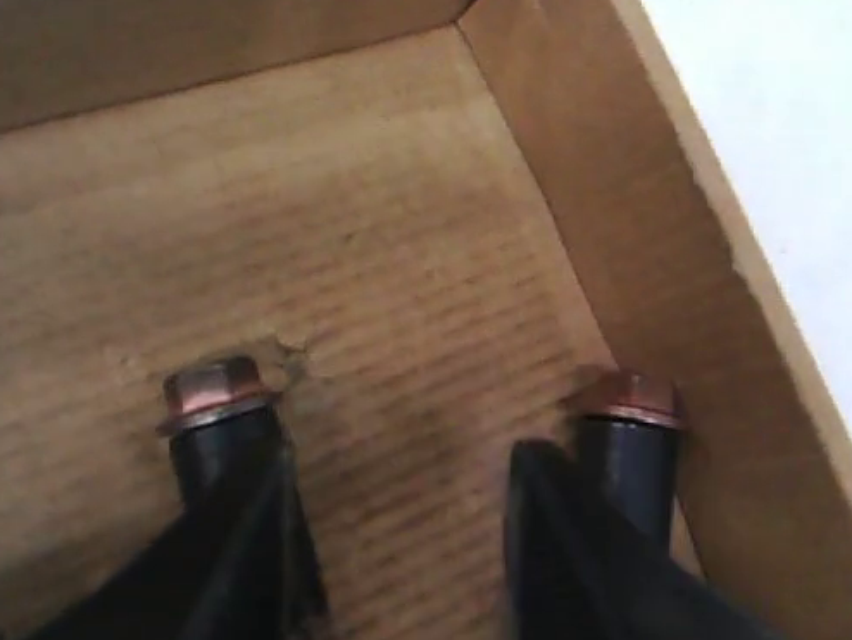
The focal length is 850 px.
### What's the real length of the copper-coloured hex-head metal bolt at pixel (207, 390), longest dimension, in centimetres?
1.5 cm

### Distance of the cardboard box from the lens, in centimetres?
16.9 cm

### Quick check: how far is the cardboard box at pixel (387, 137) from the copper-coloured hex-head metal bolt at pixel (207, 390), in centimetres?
6.5 cm

